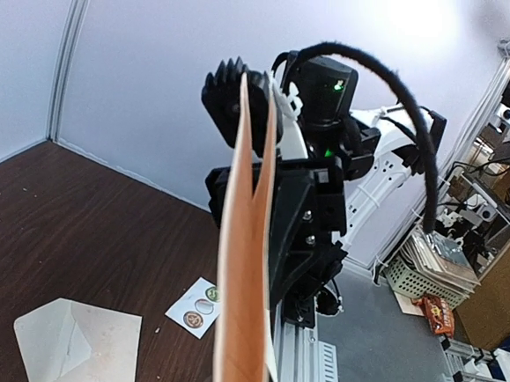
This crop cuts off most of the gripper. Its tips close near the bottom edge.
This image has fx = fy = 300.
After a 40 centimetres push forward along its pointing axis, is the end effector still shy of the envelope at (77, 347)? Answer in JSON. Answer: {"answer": false}
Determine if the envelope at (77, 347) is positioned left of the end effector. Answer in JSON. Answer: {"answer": true}
